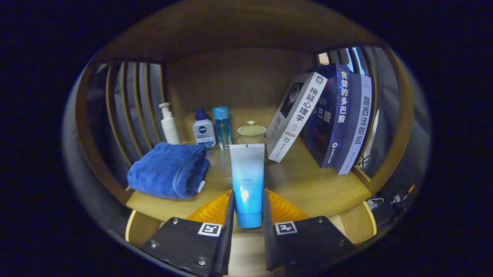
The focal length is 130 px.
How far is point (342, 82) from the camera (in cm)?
16.0
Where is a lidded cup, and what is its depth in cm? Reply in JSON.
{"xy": [251, 133], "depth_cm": 33.0}
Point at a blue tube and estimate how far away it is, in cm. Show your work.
Pixel: (247, 181)
Opposite edges: (232, 187), (263, 185)
Span in pixels = √((263 − 232)² + (187 − 185)²) = 31 px
True span ≈ 3.4 cm
Depth = focal length × true span / span in pixels = 130 × 3.4 / 31 = 14.3 cm
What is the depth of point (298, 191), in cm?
21.0
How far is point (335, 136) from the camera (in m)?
0.216
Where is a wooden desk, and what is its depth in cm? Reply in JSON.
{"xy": [315, 188], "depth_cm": 21.0}
